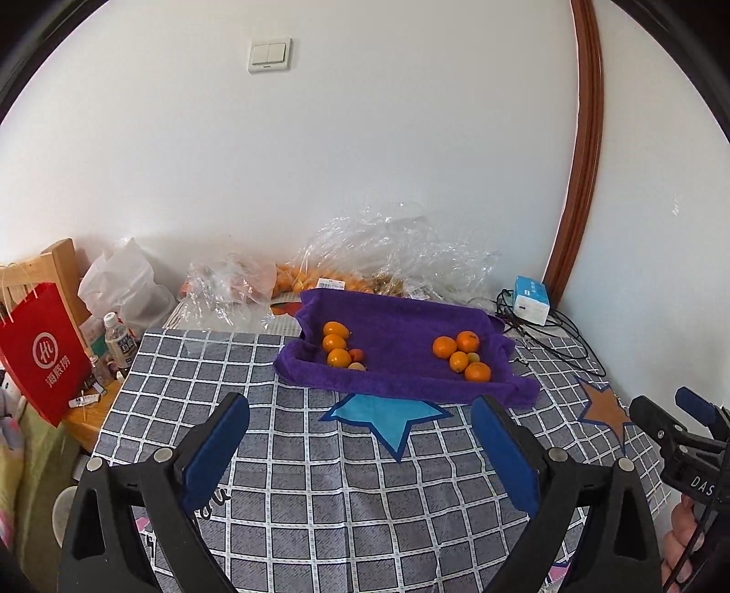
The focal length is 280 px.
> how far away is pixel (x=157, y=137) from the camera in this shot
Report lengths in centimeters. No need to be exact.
41 cm.
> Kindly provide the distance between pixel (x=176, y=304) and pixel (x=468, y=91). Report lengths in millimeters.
853 mm.
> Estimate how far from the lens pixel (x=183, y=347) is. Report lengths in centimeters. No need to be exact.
38 cm.
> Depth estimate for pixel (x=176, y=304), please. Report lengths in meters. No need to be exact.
0.59 m.
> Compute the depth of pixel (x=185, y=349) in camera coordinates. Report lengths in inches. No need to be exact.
15 in.
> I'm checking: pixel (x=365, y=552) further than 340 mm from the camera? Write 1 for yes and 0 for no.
0
